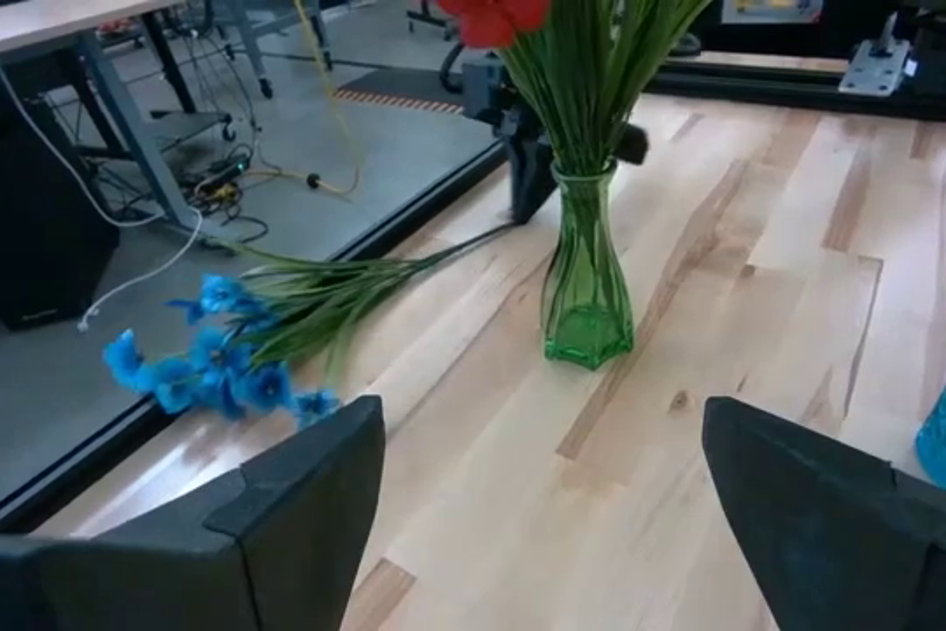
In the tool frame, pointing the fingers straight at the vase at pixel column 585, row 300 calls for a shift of 4.4 cm right and 5.2 cm down.
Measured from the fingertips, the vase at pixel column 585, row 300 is 24.5 cm away.
